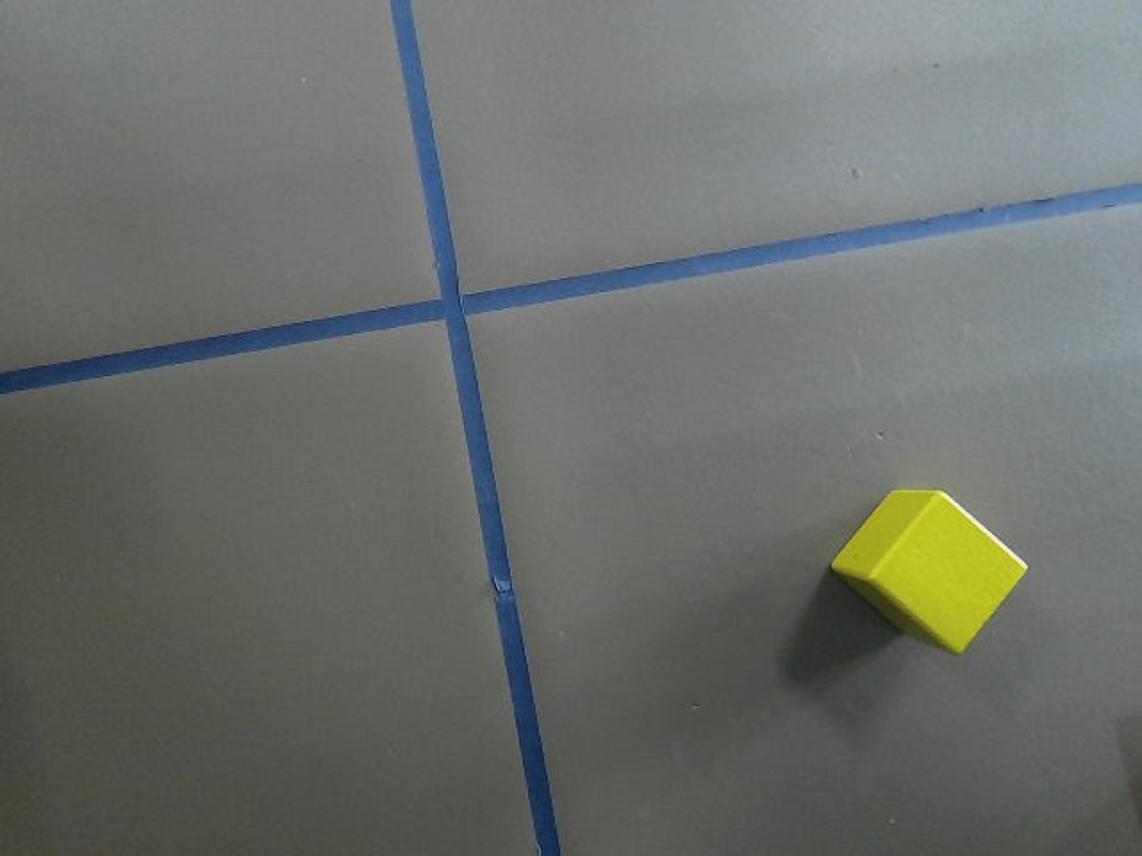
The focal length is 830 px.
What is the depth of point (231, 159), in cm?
39.6
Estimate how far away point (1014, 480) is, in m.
0.400
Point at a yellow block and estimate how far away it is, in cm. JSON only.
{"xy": [921, 560], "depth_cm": 34.6}
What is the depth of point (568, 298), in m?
0.398
